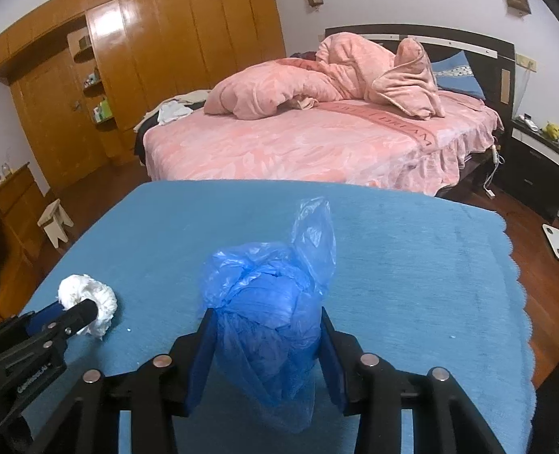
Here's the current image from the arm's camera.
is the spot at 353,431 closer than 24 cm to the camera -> Yes.
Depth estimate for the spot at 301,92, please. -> 84.2 cm.
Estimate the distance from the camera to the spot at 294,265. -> 12.5 cm.
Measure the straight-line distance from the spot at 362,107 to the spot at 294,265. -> 91.9 cm.
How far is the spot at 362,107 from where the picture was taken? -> 84.0 cm.
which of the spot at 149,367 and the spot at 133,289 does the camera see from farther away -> The spot at 133,289.
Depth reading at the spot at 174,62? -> 217.8 cm.
